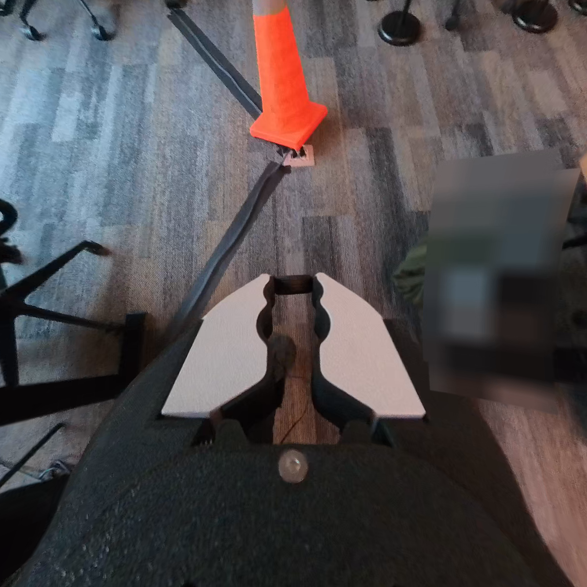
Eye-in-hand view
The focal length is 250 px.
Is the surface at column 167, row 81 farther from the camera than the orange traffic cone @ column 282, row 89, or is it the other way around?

the surface at column 167, row 81

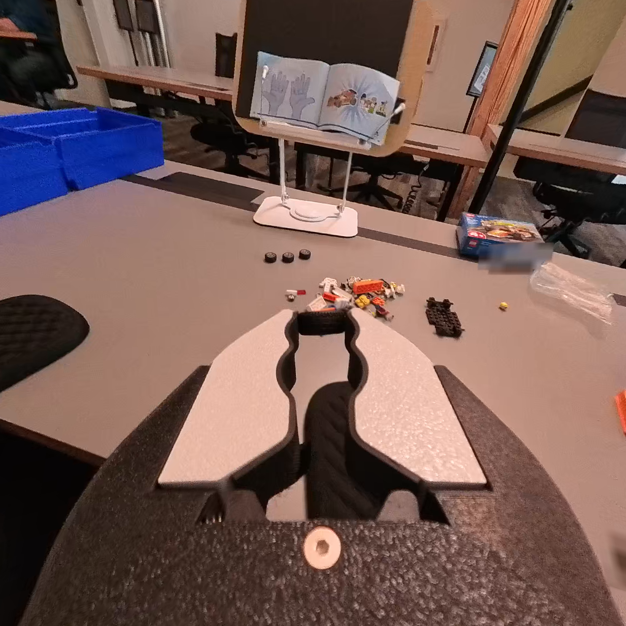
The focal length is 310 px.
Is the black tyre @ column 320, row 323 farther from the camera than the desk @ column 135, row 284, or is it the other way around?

the desk

